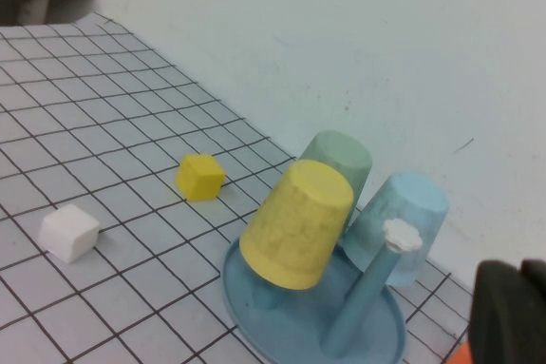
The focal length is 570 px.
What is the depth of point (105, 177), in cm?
50.8
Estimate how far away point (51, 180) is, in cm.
47.8
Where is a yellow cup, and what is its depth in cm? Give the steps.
Pixel: (290, 239)
Opposite edges: (268, 281), (326, 165)
Size in pixels = √((326 - 268)² + (281 - 165)²) = 130 px
Real size ≈ 8.7 cm
Distance = focal length · real size / size in pixels = 570 · 8.7 / 130 = 38.1 cm
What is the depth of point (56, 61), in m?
0.63
